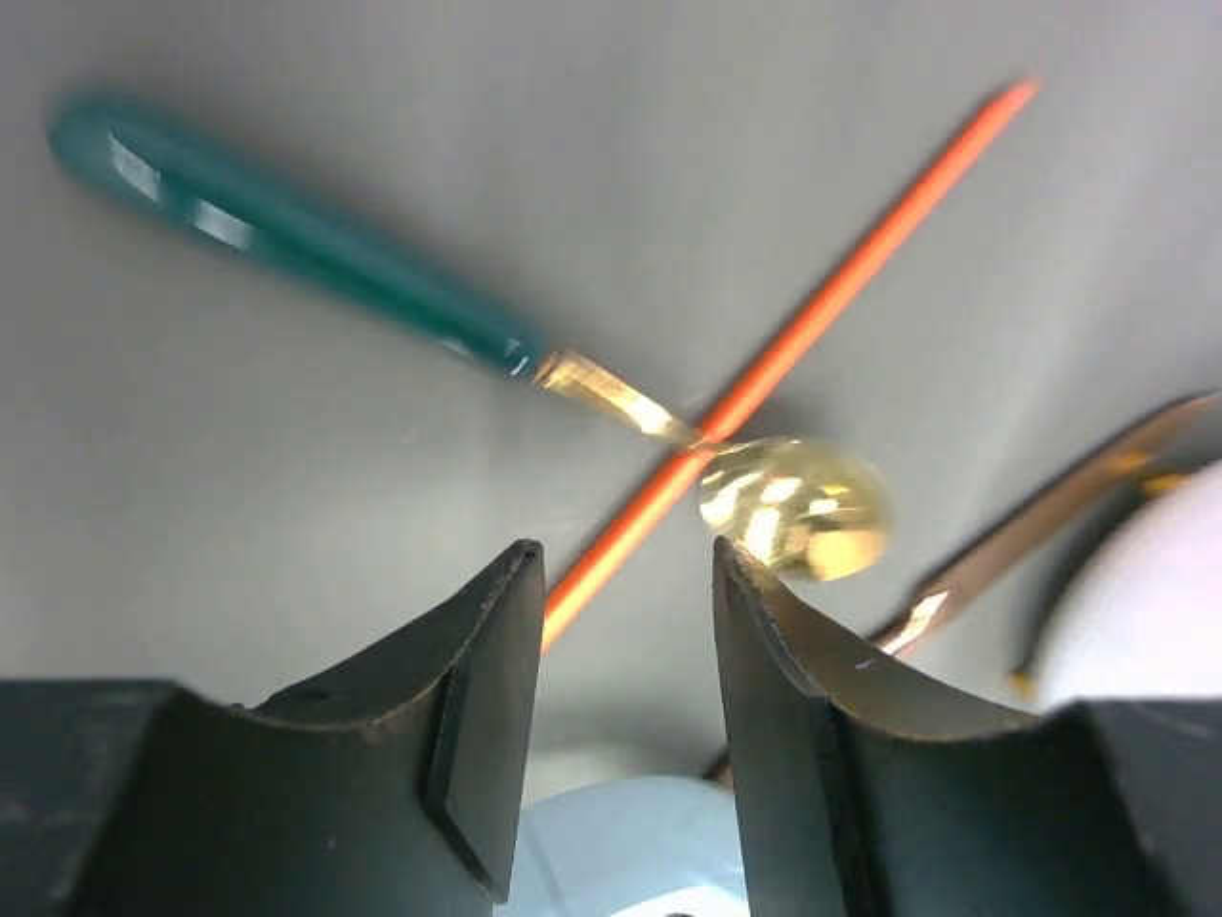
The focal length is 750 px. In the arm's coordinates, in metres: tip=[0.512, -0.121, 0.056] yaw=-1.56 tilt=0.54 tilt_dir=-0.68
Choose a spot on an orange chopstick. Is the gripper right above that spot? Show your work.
Orange chopstick: at (680, 469)
Where the gripper would land: (577, 484)
Gap right in the image ≈ 0.025 m
Gap up in the image ≈ 0.001 m
Image right, in the arm's axes = (cos(yaw), sin(yaw)) = (cos(-1.56), sin(-1.56)) = (0.011, -1.000)
Image up, in the arm's axes = (-sin(yaw), cos(yaw)) = (1.000, 0.011)
Move = gap right * image right + gap up * image up = 0.025 * (0.011, -1.000) + 0.001 * (1.000, 0.011) = (0.001, -0.025) m
Goal = tip + move = (0.512, -0.121) + (0.001, -0.025) = (0.513, -0.146) m
Distance to move = sqrt(0.001^2 + (-0.025)^2) = 0.025 m
Lined up (within 0.02 m)? 0.025 >= 0.02, so no
